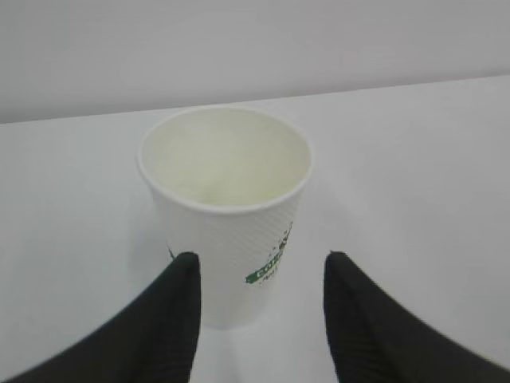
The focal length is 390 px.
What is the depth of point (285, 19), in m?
0.439
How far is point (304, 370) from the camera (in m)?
0.220
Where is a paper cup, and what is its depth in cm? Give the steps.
Location: (225, 171)
Edges: (206, 107), (271, 286)
Apparent span = sqrt((271 - 206)^2 + (286 - 107)^2) = 190 px
True span: about 10.8 cm
Depth = focal length * true span / apparent span = 390 * 10.8 / 190 = 22.2 cm
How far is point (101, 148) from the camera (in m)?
0.379
